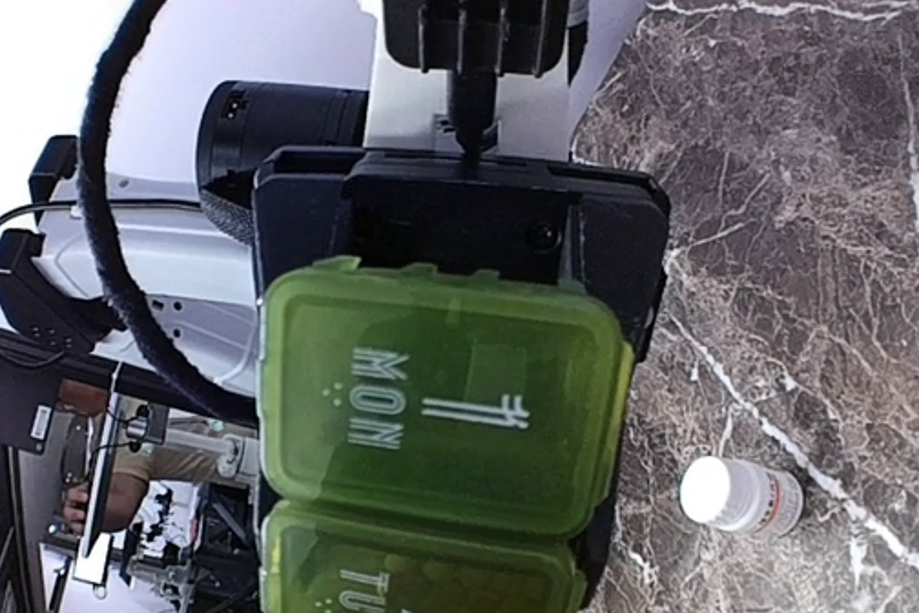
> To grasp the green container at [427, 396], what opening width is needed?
2.8 centimeters.
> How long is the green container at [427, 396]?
4.3 centimeters.
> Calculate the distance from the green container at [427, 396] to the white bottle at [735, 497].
21.6 centimeters.
